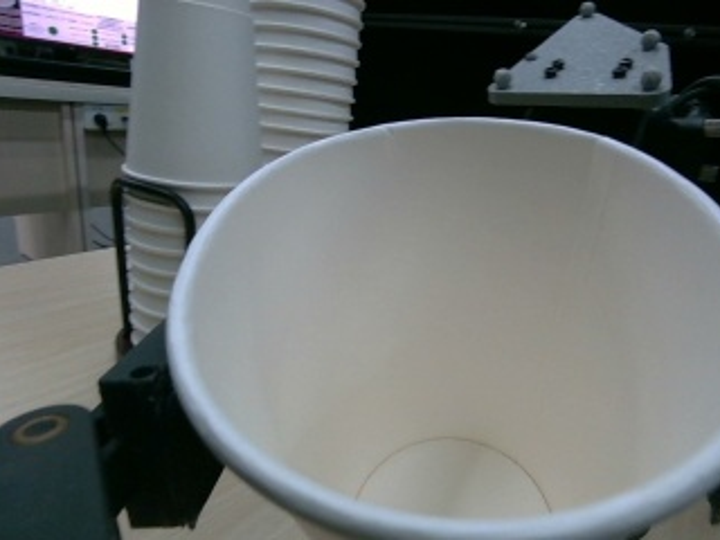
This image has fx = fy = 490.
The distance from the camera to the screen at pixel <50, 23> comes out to 166.8 centimeters.
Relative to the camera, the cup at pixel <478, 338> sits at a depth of 12.6 centimeters.
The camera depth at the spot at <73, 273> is 48.3 centimeters.
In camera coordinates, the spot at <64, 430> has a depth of 6.5 centimeters.
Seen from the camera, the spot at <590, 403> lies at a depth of 9.9 centimeters.
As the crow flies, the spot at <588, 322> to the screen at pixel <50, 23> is 205.3 centimeters.
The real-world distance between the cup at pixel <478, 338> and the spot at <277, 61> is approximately 29.1 centimeters.
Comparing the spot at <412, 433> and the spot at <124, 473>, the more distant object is the spot at <412, 433>.
